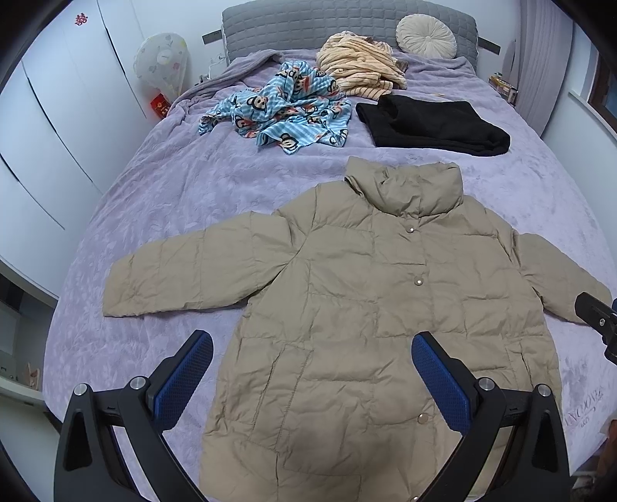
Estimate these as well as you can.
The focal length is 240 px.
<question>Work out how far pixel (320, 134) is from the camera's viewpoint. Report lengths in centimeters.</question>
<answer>54.1 cm.</answer>
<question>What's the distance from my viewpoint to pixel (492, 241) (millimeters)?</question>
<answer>345 mm.</answer>
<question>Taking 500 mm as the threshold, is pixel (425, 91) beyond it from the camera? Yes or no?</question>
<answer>Yes.</answer>
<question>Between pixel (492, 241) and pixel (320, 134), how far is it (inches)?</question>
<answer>18.4 in.</answer>
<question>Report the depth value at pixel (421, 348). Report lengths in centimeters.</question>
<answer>10.0 cm.</answer>
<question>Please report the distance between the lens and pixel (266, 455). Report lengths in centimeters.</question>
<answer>22.7 cm.</answer>
